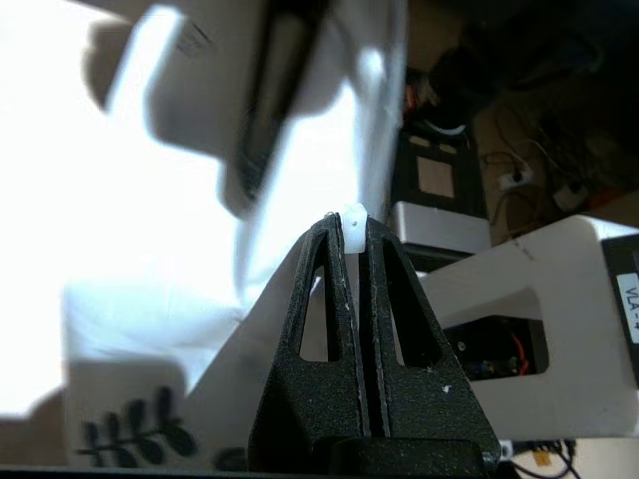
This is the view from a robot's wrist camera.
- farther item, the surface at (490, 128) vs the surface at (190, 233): the surface at (490, 128)
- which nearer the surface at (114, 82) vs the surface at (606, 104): the surface at (114, 82)
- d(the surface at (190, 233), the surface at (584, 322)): 24.9 centimetres
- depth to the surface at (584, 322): 27.5 centimetres
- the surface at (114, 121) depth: 24.8 centimetres
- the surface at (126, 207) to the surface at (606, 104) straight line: 242.0 centimetres
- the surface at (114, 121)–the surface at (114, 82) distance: 2.8 centimetres
